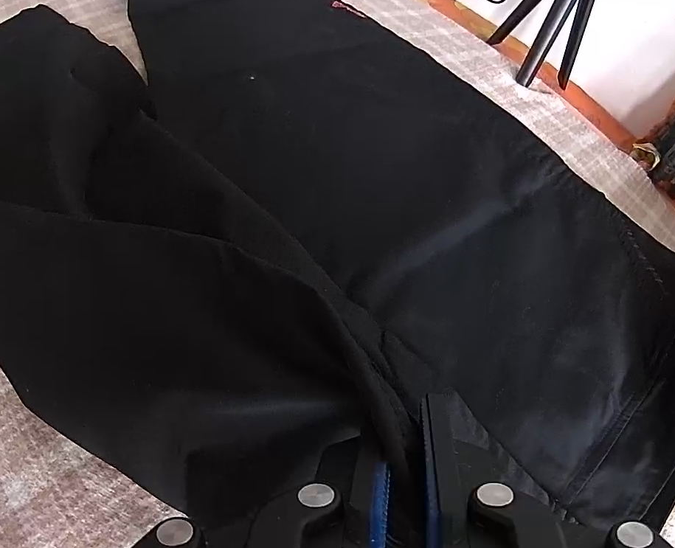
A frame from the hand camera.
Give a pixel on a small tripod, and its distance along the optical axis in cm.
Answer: (569, 2), 34 cm
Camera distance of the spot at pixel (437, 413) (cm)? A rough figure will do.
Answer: Maybe 10 cm.
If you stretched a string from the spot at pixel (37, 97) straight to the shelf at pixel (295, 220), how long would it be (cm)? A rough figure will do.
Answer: I don't see a shelf.
